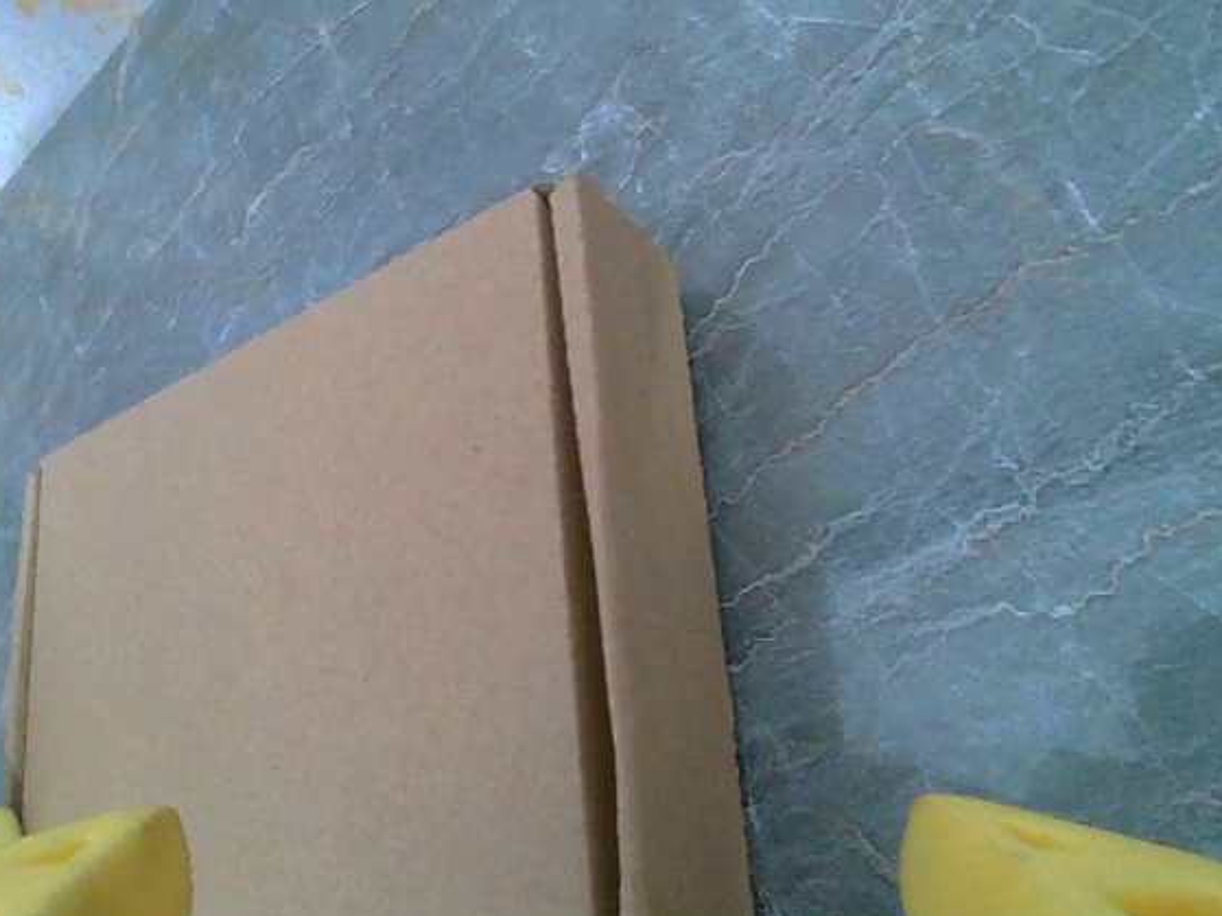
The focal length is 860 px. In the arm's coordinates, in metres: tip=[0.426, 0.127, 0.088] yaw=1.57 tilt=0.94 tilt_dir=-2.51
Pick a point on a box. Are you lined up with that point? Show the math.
Box: at (366, 595)
Spot straight below the gripper: (795, 803)
Error right in the picture ~ -0.058 m
Error up in the picture ~ 0.036 m
Picture right, in the arm's axes = (cos(yaw), sin(yaw)) = (cos(1.57), sin(1.57)) = (0.001, 1.000)
Picture up, in the arm's axes = (-sin(yaw), cos(yaw)) = (-1.000, 0.001)
Move = error right * picture right + error up * picture up = -0.058 * (0.001, 1.000) + 0.036 * (-1.000, 0.001) = (-0.036, -0.058) m
Goal = tip + move = (0.426, 0.127) + (-0.036, -0.058) = (0.390, 0.069) m
Length of the move = sqrt((-0.036)**2 + (-0.058)**2) = 0.068 m
Lined up (within 0.02 m)? 0.068 >= 0.02, so no
